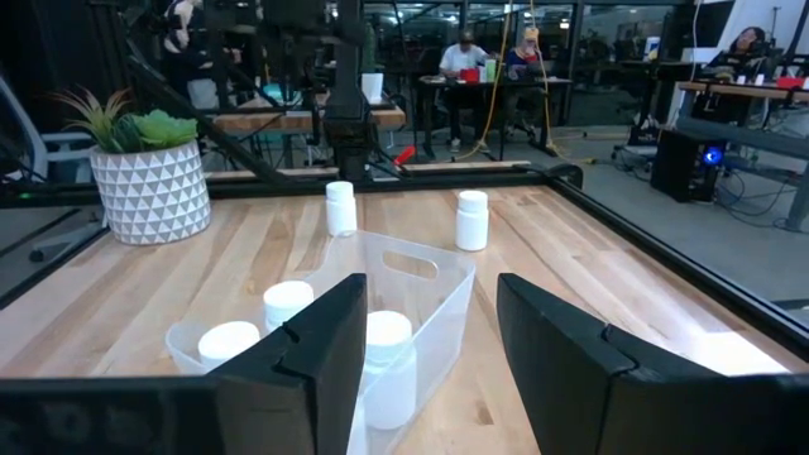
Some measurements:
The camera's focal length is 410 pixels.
fingertips—the bottle at (x=473, y=200) distance? Measure in centimeters. Tell me briefly. The separation between the fingertips and the bottle at (x=473, y=200) measures 41.0cm.
Determine the axial distance between the fingertips and the round white cap at (x=291, y=296). Measure in centimeters. Tell me briefly. To be level with the round white cap at (x=291, y=296), the gripper must still advance 16.3cm.
Figure out whether the round white cap at (x=291, y=296) lies left or right of the hand. Tell me briefly. The round white cap at (x=291, y=296) lies to the gripper's left.
